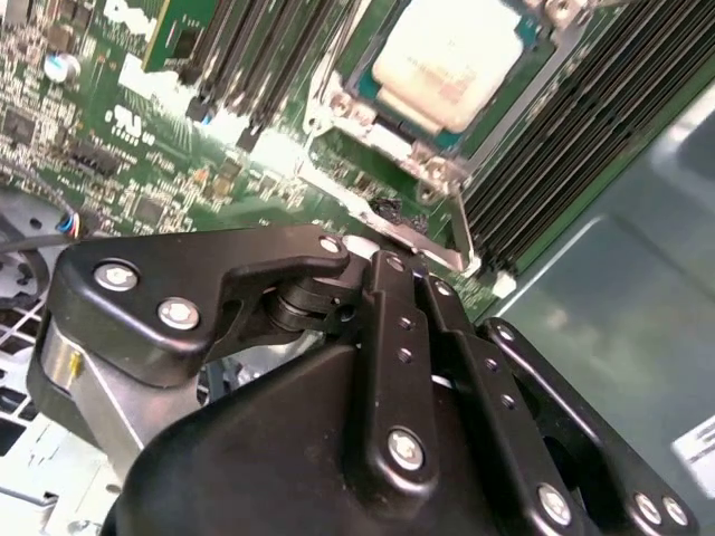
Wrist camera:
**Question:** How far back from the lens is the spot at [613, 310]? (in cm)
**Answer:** around 15.9 cm

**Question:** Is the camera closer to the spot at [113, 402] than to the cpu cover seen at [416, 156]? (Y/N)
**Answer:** Y

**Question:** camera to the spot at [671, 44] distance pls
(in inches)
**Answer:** around 6.3 in

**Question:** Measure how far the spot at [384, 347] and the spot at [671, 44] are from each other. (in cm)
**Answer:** around 16.4 cm

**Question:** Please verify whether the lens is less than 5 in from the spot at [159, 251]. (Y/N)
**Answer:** Y

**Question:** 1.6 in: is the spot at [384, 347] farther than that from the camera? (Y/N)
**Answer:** Y

